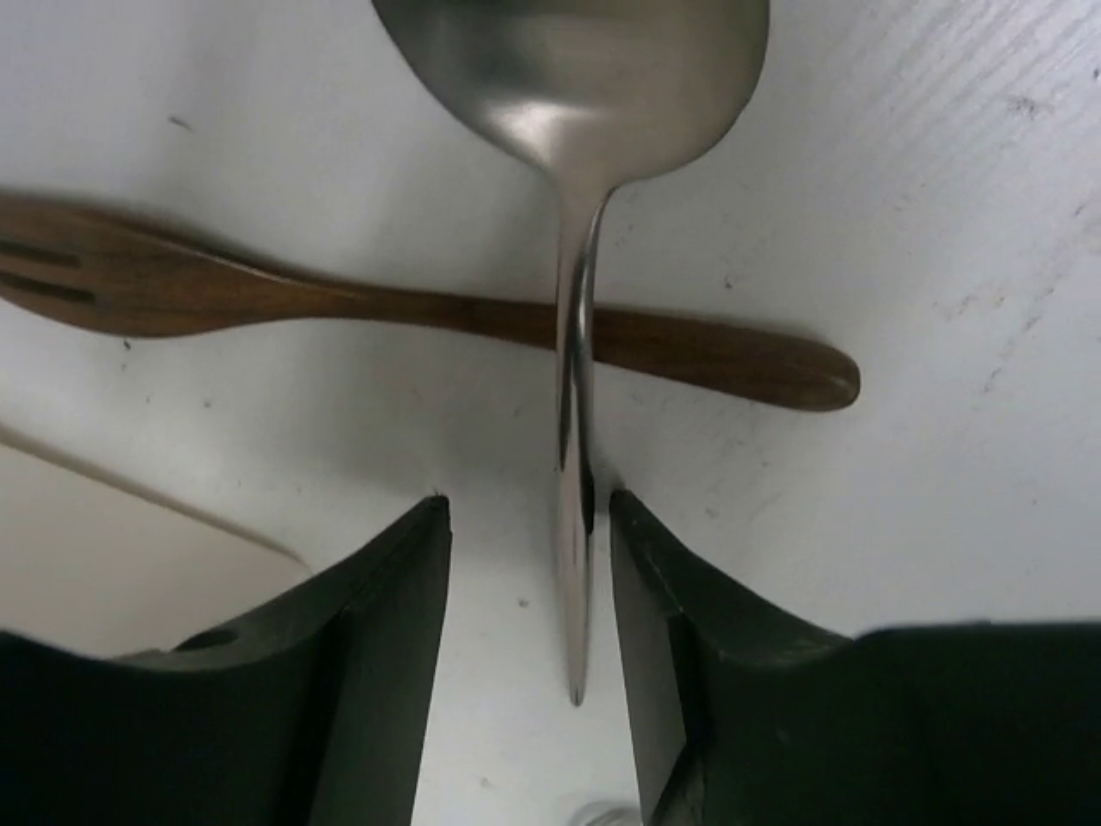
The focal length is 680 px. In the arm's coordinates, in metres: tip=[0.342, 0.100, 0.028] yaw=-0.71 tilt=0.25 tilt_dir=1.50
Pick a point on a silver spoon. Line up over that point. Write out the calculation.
Silver spoon: pixel (606, 93)
Where the gripper would land: (533, 492)
Offset right in the image ~ 0.014 m
Offset up in the image ~ 0.085 m
Image right, in the arm's axes = (cos(yaw), sin(yaw)) = (cos(-0.71), sin(-0.71)) = (0.758, -0.652)
Image up, in the arm's axes = (-sin(yaw), cos(yaw)) = (0.652, 0.758)
Move = offset right * image right + offset up * image up = 0.014 * (0.758, -0.652) + 0.085 * (0.652, 0.758) = (0.066, 0.055) m
Target = tip + move = (0.342, 0.100) + (0.066, 0.055) = (0.408, 0.155) m
Length of the move = sqrt(0.066**2 + 0.055**2) = 0.086 m
Lined up to begin with (within 0.02 m)? 0.086 >= 0.02, so no
